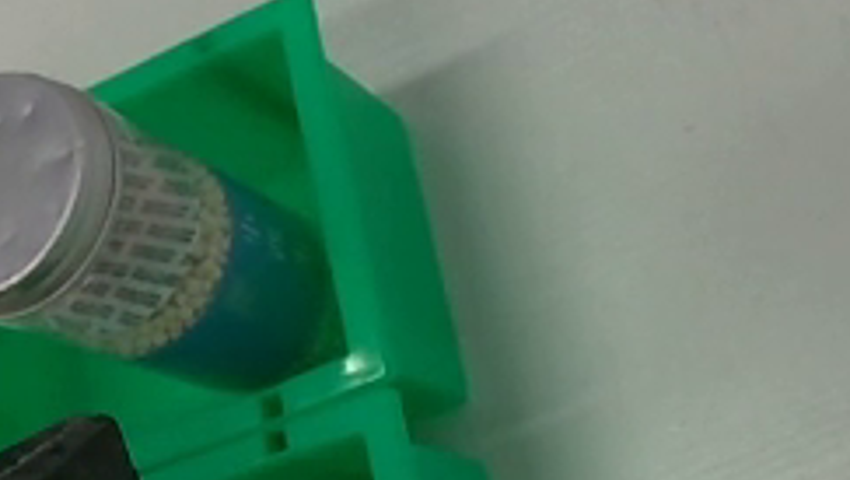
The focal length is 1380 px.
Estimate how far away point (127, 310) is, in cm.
34.0
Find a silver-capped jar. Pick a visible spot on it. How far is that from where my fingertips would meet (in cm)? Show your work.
Where the fingertips would meet: pixel (530, 450), depth ≈ 14.9 cm
Silver-capped jar: pixel (40, 211), depth ≈ 31.1 cm
Ahead = object depth - fingertip depth = 31.1 - 14.9 = 16.2 cm
Right of the fingertips ≈ -11.1 cm
Down from the fingertips ≈ -3.1 cm
Straight-line distance = √(ahead² + right² + down²) = √(16.2² + (-11.1)² + (-3.1)²) = 19.9 cm
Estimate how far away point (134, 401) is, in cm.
46.7
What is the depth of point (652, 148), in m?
0.426
